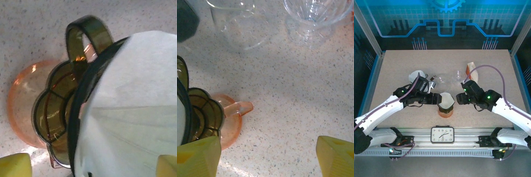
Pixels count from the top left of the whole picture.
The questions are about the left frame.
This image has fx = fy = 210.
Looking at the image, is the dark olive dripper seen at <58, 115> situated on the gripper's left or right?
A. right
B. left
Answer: B. left
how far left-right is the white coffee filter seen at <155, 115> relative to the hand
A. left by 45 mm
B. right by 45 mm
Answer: B. right by 45 mm
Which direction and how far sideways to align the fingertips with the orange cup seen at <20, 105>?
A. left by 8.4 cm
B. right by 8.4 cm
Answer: A. left by 8.4 cm
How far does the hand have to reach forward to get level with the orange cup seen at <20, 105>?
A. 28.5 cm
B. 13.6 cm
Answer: B. 13.6 cm
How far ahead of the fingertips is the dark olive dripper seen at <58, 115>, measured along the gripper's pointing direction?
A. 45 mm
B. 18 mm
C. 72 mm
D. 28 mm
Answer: C. 72 mm
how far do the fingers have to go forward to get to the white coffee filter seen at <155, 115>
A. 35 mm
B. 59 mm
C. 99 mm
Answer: B. 59 mm
